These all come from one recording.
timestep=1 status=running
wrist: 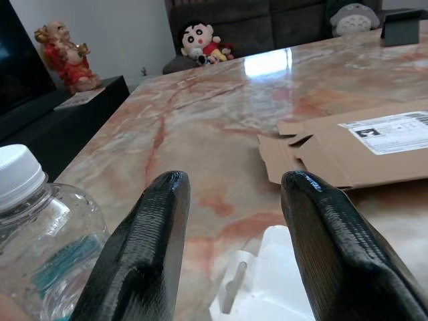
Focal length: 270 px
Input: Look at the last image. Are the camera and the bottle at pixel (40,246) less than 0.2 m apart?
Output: Yes
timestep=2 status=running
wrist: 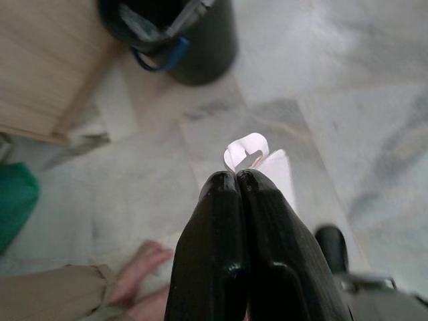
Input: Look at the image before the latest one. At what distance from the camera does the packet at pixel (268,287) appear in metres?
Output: That's 0.169 m.
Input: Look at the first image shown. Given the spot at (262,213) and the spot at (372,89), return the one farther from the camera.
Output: The spot at (372,89) is further.
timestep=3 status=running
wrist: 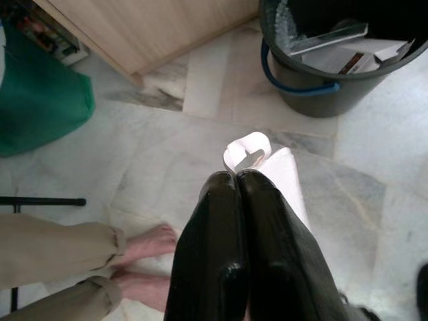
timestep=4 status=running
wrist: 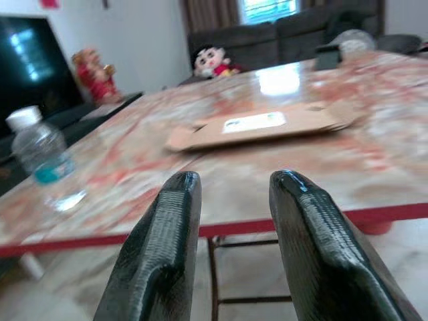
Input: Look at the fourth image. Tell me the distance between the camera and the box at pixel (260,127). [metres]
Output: 0.433 m.
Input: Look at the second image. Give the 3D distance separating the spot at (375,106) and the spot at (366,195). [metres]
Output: Roughly 0.223 m in a straight line.
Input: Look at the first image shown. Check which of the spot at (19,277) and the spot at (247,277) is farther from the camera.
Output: The spot at (247,277) is the farther one.
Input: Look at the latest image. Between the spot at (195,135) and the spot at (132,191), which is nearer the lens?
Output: The spot at (132,191), I think.
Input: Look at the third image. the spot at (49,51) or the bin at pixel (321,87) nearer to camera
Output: The bin at pixel (321,87) is closer.
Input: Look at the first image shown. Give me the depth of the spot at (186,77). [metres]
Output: That's 0.780 m.
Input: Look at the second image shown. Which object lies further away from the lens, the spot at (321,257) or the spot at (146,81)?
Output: The spot at (146,81), by depth.
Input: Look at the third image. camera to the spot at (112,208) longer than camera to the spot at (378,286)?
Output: Yes
